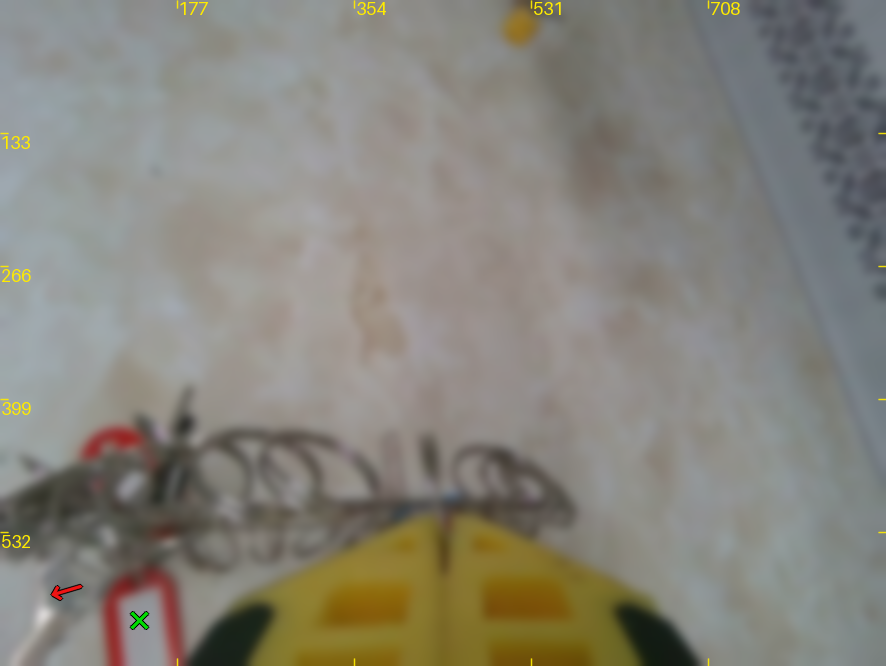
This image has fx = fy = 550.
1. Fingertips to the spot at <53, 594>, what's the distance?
170 mm
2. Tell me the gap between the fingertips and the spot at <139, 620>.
161 mm
